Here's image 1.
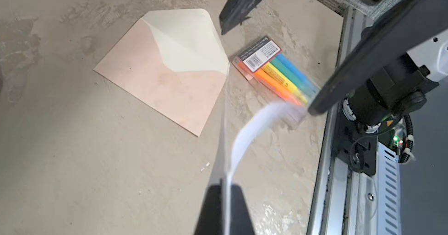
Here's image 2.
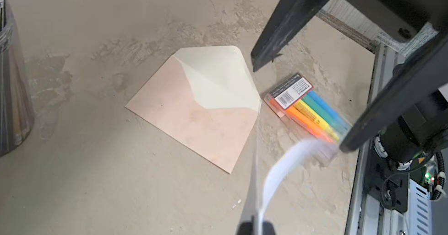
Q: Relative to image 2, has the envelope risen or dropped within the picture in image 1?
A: risen
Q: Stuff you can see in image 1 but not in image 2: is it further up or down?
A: down
